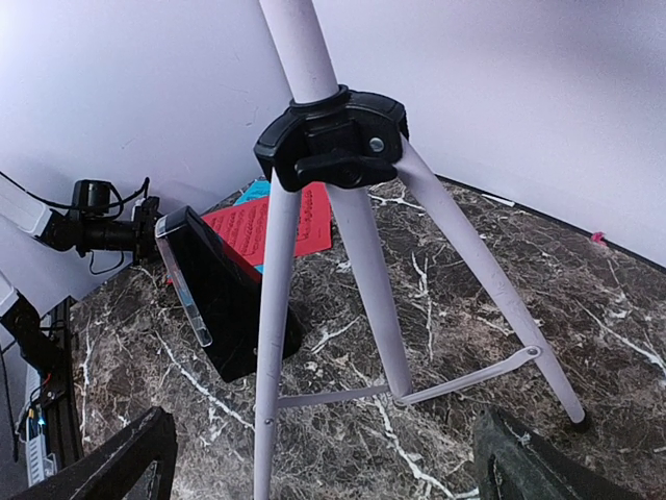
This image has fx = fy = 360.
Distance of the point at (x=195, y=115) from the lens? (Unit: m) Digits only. 0.705
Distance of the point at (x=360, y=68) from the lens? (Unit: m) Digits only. 0.621
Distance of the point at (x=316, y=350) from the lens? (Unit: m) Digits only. 0.402
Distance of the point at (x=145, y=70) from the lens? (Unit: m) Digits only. 0.602
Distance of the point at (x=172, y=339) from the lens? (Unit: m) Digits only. 0.482
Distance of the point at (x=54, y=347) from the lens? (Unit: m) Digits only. 0.494
